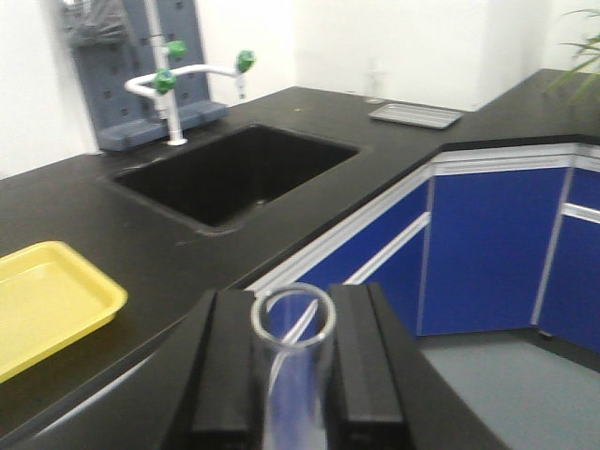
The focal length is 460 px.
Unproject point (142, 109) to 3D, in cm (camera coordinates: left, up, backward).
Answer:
(41.1, 27.0, -130.3)

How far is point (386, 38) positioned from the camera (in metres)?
1.473

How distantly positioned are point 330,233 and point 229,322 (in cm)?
83.1

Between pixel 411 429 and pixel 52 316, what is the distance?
2.283ft

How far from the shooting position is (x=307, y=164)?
1299mm

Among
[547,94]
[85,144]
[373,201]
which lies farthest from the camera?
[547,94]

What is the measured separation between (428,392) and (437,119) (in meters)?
1.329

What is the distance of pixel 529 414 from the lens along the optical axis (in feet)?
4.361

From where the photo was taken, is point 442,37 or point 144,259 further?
point 442,37

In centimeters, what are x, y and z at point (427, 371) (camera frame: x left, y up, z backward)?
(-2.5, -3.0, -8.3)

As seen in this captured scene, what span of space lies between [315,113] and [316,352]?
1.408 m

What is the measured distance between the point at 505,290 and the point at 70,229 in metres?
1.245

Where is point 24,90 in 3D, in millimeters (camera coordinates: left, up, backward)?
(618, 270, -1094)

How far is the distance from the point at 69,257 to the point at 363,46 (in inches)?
45.95

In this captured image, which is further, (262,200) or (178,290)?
(262,200)

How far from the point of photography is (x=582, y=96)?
4.814 ft

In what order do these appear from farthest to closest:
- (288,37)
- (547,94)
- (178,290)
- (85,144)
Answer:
(288,37), (547,94), (85,144), (178,290)

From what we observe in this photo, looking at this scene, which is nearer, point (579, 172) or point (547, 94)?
point (579, 172)

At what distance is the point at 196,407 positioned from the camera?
0.264ft

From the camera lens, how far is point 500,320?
1504 millimetres

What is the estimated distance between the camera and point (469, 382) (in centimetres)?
144.0

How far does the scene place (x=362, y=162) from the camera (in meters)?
1.091

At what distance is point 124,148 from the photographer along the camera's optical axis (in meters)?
1.200
